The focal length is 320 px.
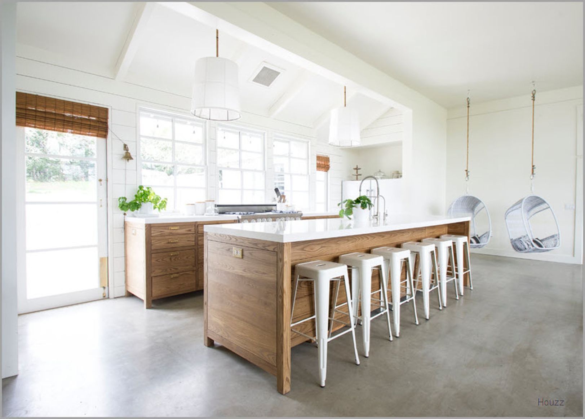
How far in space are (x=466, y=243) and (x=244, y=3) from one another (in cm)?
383

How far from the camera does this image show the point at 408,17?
11.7 feet

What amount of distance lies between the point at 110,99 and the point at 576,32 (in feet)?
19.1

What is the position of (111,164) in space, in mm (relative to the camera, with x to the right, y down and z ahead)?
(-2220, -554, 3873)

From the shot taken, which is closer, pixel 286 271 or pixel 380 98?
pixel 286 271

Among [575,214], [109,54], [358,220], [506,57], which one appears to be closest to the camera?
[358,220]

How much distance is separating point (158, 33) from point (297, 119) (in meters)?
3.06

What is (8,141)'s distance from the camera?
2088 millimetres

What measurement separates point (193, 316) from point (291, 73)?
3.98m

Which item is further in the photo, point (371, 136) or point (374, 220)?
point (371, 136)

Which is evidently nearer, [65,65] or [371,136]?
[65,65]

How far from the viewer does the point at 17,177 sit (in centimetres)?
333

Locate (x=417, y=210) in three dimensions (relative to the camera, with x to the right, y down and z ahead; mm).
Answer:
(2415, 10, 6090)

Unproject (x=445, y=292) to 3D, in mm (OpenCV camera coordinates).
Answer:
(1664, 906, 3436)

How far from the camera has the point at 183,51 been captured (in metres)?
4.03

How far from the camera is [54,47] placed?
3.43m

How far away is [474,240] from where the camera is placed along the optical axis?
591 centimetres

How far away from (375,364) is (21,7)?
14.6 ft

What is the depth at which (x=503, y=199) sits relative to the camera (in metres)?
6.49

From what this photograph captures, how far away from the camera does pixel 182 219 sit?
3.79 meters

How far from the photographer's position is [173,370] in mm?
2180

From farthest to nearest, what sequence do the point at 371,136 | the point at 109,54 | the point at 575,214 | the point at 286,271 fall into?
the point at 371,136 > the point at 575,214 > the point at 109,54 > the point at 286,271

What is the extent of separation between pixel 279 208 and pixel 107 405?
4.03 m
